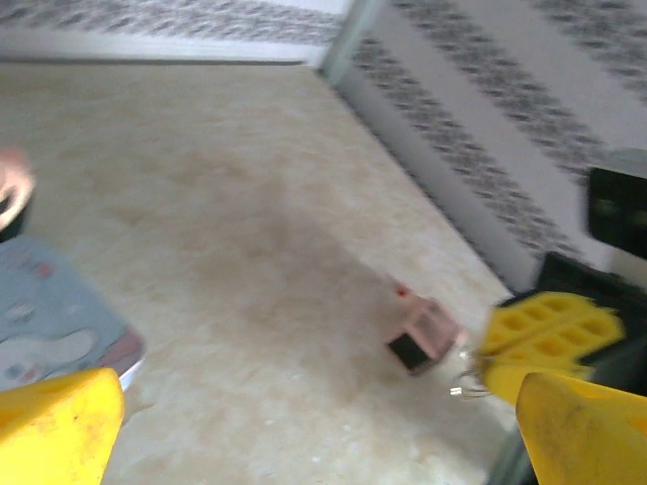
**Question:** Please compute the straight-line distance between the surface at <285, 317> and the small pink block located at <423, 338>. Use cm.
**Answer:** It's about 15.7 cm.

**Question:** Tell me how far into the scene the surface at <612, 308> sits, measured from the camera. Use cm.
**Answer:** Depth: 17.8 cm.

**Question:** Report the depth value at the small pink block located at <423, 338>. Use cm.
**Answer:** 44.6 cm, roughly.

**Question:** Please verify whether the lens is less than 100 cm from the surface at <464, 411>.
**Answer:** Yes

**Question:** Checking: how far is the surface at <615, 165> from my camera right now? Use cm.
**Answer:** 17.4 cm or so.

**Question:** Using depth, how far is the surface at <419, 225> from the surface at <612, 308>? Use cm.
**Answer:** I get 49.6 cm.

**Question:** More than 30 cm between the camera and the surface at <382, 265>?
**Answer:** Yes

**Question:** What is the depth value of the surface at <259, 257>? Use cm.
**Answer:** That's 47.5 cm.

